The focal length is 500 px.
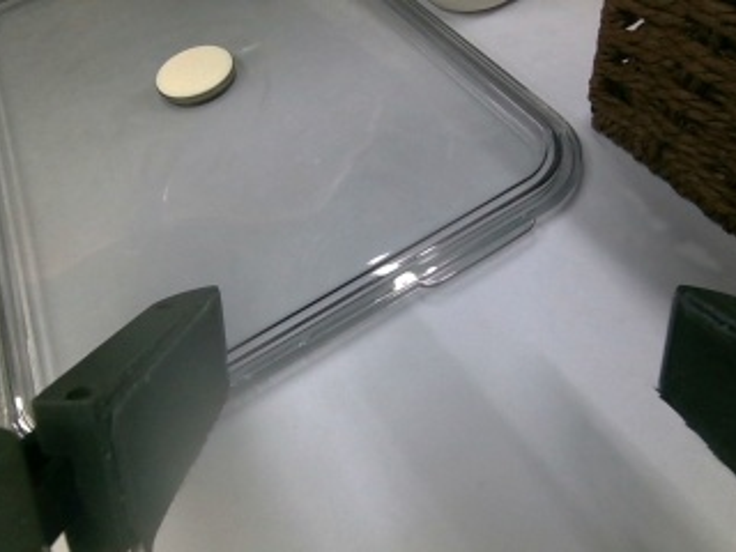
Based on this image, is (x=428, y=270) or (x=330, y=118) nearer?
(x=428, y=270)

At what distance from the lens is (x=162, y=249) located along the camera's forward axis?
0.594ft

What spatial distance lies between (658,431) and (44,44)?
1.078 feet

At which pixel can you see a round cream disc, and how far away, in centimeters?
(194, 72), 22.6 centimeters

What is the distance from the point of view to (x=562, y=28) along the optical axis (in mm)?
205

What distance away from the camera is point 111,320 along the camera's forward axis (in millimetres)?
169

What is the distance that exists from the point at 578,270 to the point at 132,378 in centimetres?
12.4

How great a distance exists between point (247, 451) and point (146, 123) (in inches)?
6.10

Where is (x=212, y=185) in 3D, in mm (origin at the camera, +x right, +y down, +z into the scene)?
(-58, -35, 193)

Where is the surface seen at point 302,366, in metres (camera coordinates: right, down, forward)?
(-0.019, 0.026, 0.146)

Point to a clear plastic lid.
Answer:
(256, 173)

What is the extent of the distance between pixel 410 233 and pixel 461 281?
25mm

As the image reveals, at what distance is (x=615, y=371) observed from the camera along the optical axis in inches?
5.05

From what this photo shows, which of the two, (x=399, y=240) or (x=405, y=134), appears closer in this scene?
(x=399, y=240)

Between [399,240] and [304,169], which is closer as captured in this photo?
[399,240]

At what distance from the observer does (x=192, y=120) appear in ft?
0.709

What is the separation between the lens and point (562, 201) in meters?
0.158

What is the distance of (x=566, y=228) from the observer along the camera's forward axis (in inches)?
6.05

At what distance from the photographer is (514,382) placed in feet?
0.433
